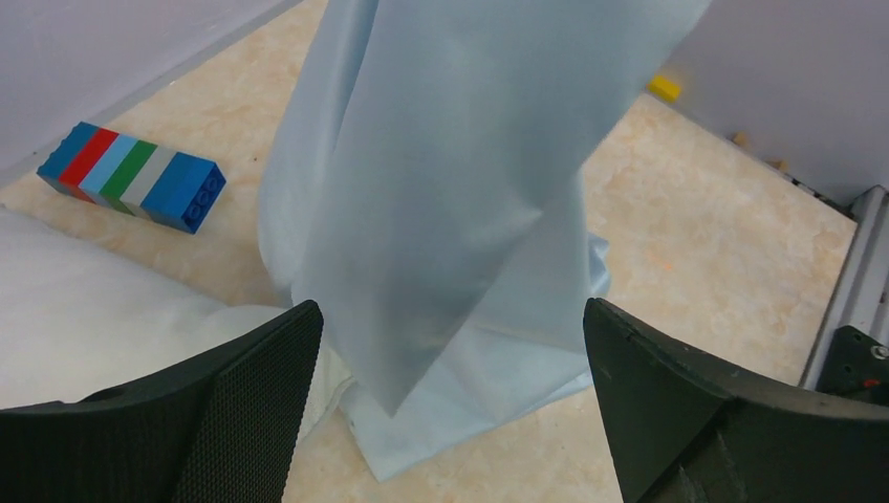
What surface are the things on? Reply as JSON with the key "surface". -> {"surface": "beige, marble-patterned surface"}
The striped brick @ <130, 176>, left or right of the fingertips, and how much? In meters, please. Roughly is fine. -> 0.29 to the left
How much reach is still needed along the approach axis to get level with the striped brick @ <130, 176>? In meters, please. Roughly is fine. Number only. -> 0.23
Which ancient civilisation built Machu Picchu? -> The Inca.
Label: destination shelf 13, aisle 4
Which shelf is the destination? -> The destination is shelf 13.
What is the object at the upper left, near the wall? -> A striped stack of toy bricks.
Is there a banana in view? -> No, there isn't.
